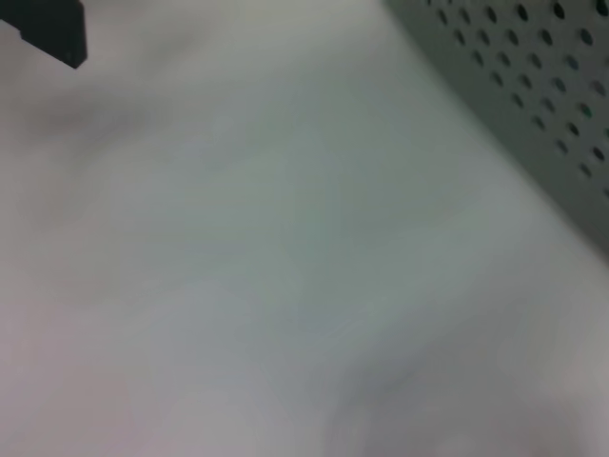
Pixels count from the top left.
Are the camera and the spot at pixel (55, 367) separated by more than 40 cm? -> no
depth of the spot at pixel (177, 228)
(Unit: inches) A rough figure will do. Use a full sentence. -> The spot at pixel (177, 228) is at a depth of 9 in.
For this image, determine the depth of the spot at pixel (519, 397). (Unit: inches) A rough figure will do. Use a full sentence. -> From where the picture was taken, the spot at pixel (519, 397) is about 8 in away.
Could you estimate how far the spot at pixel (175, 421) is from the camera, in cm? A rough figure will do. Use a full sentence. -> The range from the camera to the spot at pixel (175, 421) is 20 cm.
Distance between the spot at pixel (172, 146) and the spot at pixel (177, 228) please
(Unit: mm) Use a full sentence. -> A straight line from the spot at pixel (172, 146) to the spot at pixel (177, 228) would be 37 mm long.
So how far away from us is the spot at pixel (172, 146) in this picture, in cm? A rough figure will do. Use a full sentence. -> The depth of the spot at pixel (172, 146) is 24 cm.
